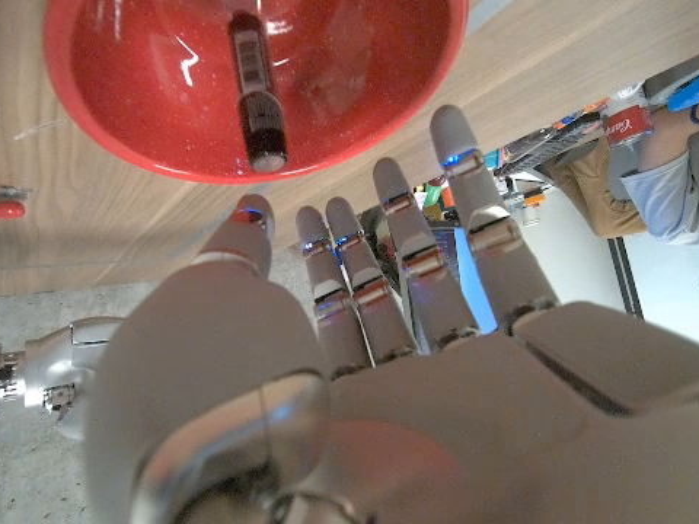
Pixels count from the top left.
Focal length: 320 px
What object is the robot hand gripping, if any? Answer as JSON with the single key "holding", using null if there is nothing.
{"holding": null}
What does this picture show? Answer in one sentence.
A grey robot hand reaches toward a shiny red bowl with a dark tube-shaped object in it on a wooden table, with a cluttered area and part of a person in the background.
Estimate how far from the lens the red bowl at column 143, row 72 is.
147 mm
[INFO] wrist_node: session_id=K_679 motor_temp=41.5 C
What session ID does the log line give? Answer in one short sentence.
The session ID is K_679.
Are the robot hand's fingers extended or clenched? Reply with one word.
Extended
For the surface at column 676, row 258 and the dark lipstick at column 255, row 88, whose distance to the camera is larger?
the surface at column 676, row 258
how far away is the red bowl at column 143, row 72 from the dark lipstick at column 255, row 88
60 mm
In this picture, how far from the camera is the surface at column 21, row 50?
144 mm
